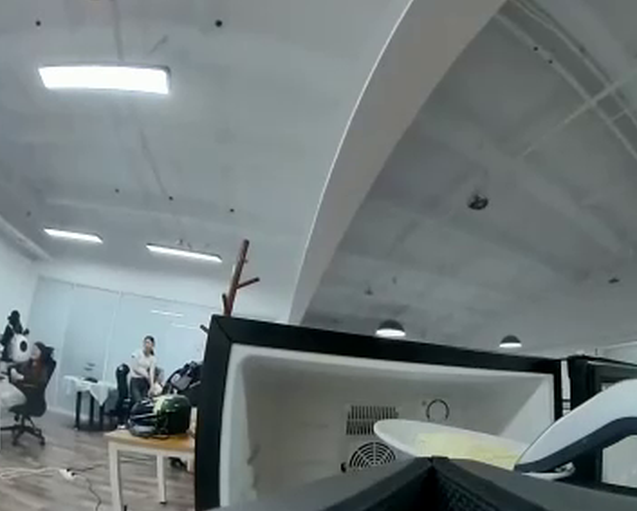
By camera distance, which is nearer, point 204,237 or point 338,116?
point 338,116

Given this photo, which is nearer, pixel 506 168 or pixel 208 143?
pixel 506 168

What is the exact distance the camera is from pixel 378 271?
15.566 ft

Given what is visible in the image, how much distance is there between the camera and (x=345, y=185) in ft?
4.70

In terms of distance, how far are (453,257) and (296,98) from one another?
308.6 centimetres

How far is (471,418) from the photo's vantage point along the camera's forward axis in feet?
1.15

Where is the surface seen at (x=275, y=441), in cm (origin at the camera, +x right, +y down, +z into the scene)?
(-8.2, 26.6, 36.0)

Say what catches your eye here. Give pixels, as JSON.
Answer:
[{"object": "plate", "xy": [448, 441]}]

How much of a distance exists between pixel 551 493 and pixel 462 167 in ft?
10.28

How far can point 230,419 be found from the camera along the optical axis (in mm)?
204

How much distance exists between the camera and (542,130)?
6.383ft

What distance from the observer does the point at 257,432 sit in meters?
0.31

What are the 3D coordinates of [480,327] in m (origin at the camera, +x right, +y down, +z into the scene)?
(3.439, 1.467, 4.995)

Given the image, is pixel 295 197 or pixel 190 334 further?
pixel 190 334

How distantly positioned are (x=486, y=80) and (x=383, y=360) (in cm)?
250.6

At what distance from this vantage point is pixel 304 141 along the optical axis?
3.10m

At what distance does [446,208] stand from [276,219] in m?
2.50

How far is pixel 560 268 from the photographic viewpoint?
11.284 ft
